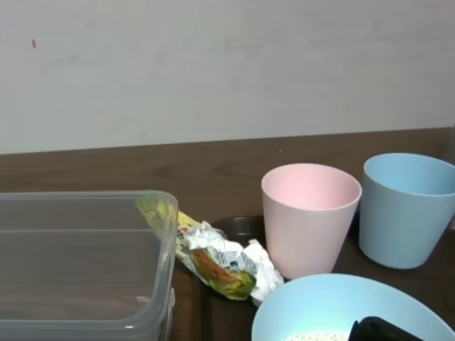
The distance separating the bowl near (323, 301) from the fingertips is 20.3 cm.
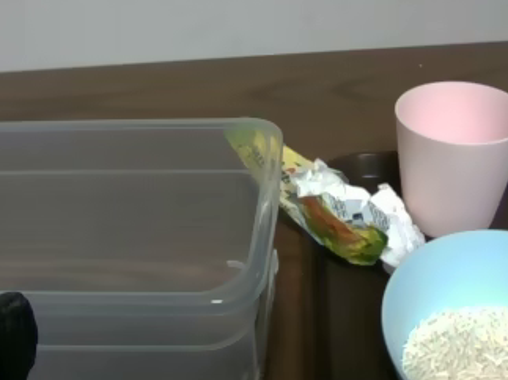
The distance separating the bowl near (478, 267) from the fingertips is 20.3 cm.
